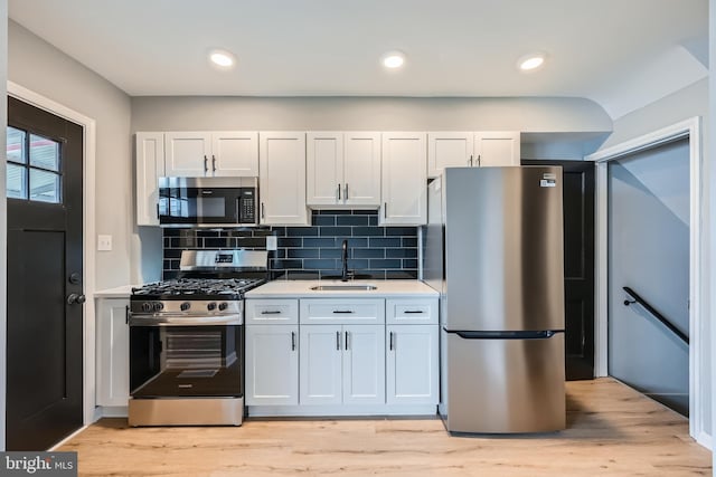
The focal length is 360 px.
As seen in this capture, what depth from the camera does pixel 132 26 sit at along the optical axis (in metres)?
1.99

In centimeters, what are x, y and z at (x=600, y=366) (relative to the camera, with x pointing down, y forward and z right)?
(116, 324, 218)

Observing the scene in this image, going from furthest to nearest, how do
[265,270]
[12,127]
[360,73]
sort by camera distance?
[265,270]
[360,73]
[12,127]

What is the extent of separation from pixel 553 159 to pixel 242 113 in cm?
272

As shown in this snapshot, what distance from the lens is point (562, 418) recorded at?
7.35 ft

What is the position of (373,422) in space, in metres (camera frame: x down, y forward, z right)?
(1.25, 2.43, 0.10)

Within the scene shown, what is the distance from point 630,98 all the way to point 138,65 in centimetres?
347

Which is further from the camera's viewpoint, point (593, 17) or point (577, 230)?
point (577, 230)

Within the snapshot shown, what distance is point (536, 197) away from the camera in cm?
218

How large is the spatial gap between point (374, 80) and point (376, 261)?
4.75ft

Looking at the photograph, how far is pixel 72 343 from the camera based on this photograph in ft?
7.44

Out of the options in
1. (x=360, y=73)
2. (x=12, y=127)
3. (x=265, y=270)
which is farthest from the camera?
(x=265, y=270)

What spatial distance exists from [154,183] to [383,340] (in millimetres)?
2092

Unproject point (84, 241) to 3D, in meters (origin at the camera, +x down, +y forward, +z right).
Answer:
(0.02, 2.35, -1.79)

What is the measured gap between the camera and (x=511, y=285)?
218 centimetres

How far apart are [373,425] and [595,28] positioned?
2728mm

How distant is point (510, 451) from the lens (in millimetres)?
2098

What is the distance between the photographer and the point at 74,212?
7.48 ft

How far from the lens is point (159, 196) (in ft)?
8.95

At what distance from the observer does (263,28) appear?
2.01 m

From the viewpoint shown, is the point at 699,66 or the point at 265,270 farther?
the point at 265,270

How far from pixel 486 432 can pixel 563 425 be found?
0.49 m

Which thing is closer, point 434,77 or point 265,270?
point 434,77
